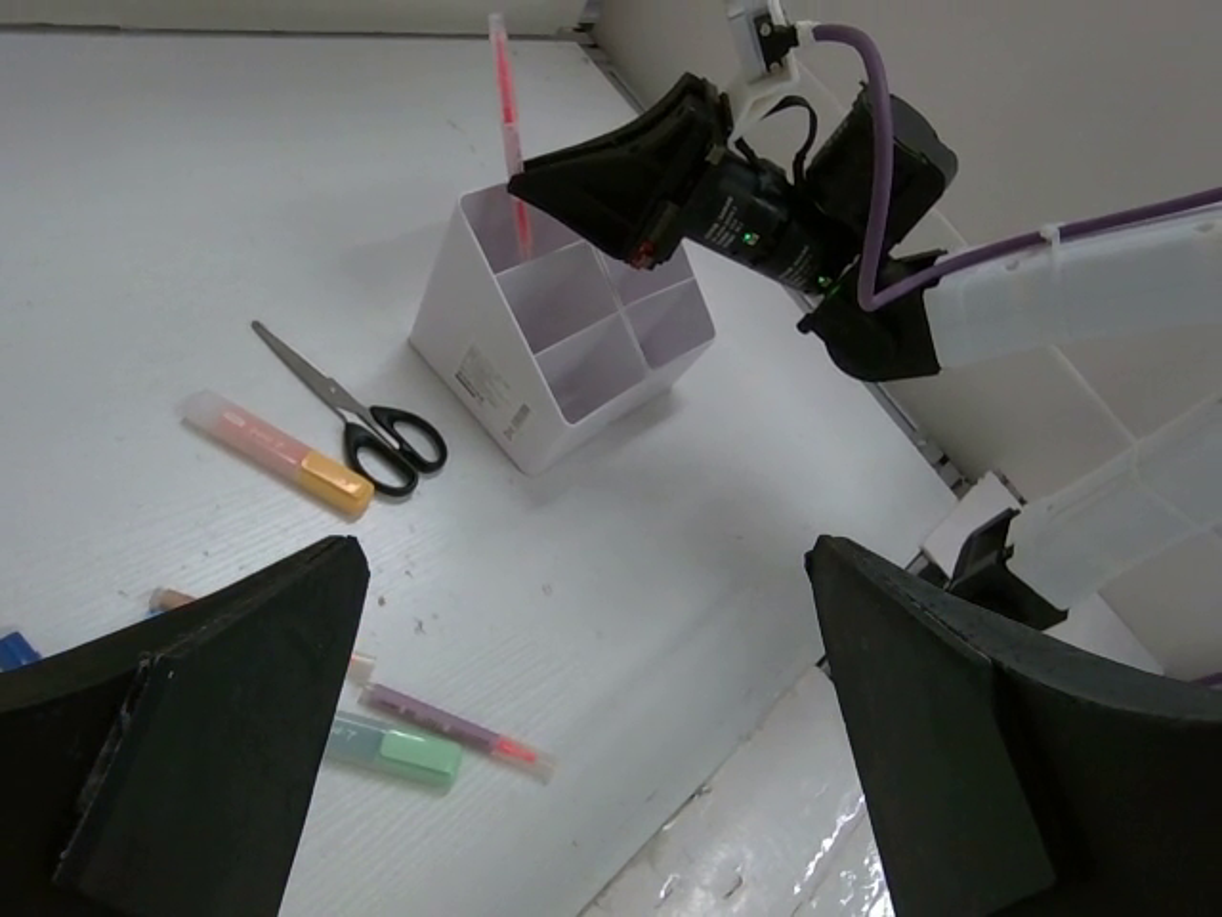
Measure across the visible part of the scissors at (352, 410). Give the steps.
True size ≈ 15.3 cm
Opposite edges: (255, 321), (421, 474)
Apparent size = √((421 − 255)² + (474 − 321)²) = 226 px
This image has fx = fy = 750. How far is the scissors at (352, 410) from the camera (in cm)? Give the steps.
Depth = focal length × true size ÷ apparent size = 750 × 15.3 ÷ 226 = 50.8 cm
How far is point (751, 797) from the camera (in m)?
0.486
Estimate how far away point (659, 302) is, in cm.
57.4
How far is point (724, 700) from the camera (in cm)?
51.7
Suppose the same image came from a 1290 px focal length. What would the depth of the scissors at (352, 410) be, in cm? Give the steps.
Depth = focal length × true size ÷ apparent size = 1290 × 15.3 ÷ 226 = 87.3 cm
